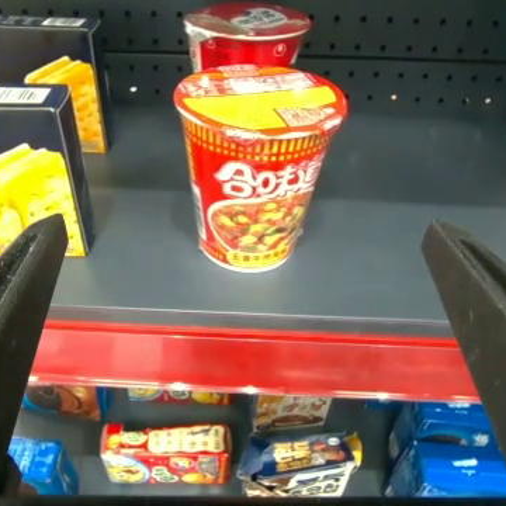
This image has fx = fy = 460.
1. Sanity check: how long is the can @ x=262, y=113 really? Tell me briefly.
Maybe 11.7 centimeters.
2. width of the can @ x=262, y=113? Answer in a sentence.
I'd put it at 7.1 centimeters.
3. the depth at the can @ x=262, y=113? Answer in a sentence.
It's about 22.6 centimeters away.
